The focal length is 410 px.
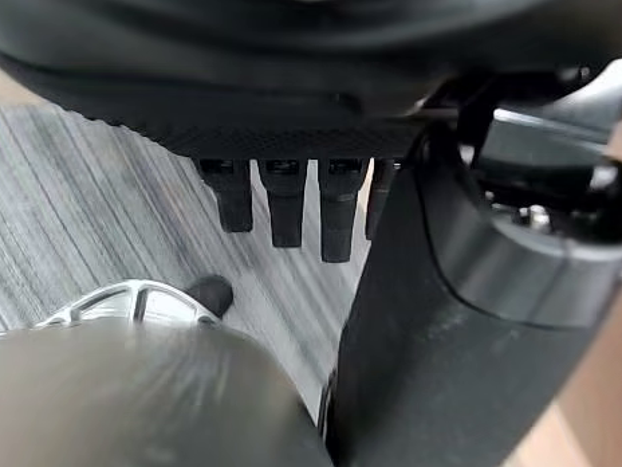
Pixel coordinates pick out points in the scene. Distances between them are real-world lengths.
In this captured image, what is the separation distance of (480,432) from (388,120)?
0.06 meters

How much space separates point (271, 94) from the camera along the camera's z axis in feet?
0.19

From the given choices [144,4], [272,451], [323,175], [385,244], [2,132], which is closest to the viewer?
[144,4]

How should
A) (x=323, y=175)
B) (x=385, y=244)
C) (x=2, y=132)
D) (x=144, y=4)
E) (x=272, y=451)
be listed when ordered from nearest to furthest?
1. (x=144, y=4)
2. (x=385, y=244)
3. (x=272, y=451)
4. (x=323, y=175)
5. (x=2, y=132)

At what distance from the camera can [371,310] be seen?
0.07m

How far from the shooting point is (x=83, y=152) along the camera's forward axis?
513 mm

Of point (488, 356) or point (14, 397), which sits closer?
point (488, 356)

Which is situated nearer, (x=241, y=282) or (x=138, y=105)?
(x=138, y=105)

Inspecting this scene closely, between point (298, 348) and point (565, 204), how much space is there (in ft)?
1.77

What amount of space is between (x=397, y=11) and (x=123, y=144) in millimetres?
546

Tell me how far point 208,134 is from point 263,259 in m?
0.49

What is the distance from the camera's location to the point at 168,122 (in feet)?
0.23

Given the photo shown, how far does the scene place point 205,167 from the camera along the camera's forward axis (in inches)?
5.08

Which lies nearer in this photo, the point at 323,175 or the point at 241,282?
the point at 323,175

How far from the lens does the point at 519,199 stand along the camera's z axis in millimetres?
62

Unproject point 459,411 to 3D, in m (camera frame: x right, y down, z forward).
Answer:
(0.024, 0.029, 0.066)

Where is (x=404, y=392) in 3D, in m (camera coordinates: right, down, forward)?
(0.015, 0.026, 0.068)

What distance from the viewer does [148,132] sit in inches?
3.11

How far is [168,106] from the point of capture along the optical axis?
0.208 ft

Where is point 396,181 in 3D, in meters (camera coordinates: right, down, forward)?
(0.014, -0.008, 0.065)

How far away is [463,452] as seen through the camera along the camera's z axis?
72 millimetres

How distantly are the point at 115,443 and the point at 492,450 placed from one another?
0.08m
